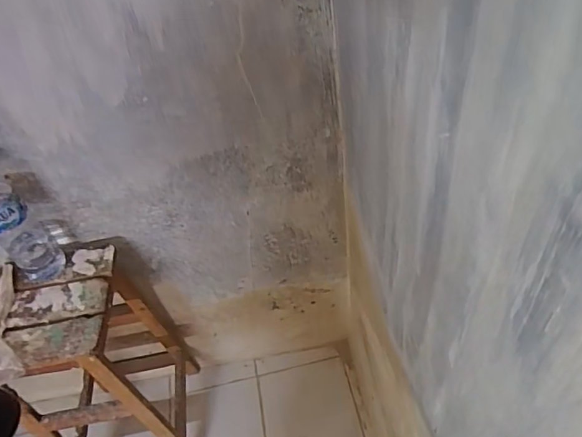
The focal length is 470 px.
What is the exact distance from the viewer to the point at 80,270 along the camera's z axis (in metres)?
1.103

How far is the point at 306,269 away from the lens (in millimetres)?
1334

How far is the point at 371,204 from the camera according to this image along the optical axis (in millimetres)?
1131

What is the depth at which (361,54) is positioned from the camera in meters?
0.698

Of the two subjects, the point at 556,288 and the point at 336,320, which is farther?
the point at 336,320

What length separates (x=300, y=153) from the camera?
1048 mm

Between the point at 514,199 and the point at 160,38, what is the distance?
0.718m

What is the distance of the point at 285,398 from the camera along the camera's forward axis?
1.516 metres

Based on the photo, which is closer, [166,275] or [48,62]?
[48,62]

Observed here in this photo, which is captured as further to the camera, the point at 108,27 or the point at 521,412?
the point at 108,27

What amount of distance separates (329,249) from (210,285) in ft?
1.160

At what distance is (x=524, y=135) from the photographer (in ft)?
0.955

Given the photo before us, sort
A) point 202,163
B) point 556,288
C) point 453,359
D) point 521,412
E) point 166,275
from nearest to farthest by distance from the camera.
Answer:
1. point 556,288
2. point 521,412
3. point 453,359
4. point 202,163
5. point 166,275

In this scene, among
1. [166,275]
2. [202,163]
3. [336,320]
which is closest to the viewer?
[202,163]

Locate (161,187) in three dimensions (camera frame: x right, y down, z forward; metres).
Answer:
(-0.295, -0.071, 1.095)

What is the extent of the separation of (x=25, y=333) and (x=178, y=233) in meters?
0.384

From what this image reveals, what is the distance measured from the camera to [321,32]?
855 mm

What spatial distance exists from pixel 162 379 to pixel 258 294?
471mm

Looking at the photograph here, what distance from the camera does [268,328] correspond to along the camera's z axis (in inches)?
59.15

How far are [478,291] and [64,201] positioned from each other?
0.973 metres

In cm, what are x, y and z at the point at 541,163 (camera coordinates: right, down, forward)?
(15.2, -3.3, 27.3)

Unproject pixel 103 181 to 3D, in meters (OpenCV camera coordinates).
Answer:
(-0.416, -0.083, 1.073)

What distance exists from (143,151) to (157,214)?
176mm
